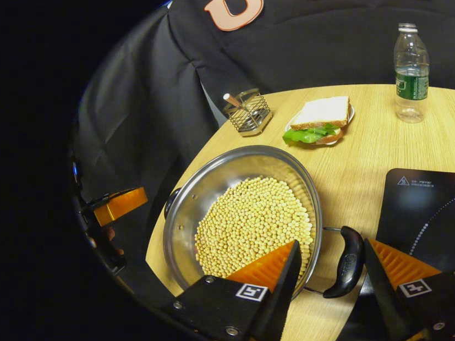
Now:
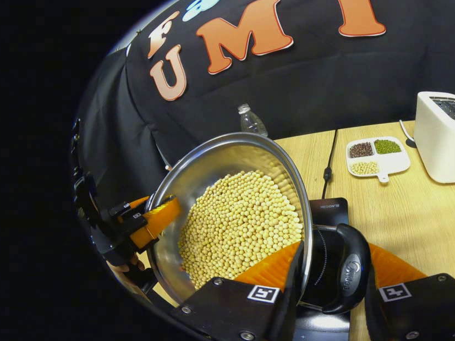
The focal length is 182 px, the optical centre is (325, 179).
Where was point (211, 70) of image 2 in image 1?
out of view
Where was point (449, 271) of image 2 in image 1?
out of view
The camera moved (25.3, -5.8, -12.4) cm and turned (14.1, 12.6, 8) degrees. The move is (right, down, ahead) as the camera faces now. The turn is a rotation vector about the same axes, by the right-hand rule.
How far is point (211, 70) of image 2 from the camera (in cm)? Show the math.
In image 1: out of view, so can't triangulate
Depth by eye ≈ 46.9 cm
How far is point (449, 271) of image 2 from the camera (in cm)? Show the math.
In image 1: out of view, so can't triangulate
Depth by eye ≈ 22.2 cm
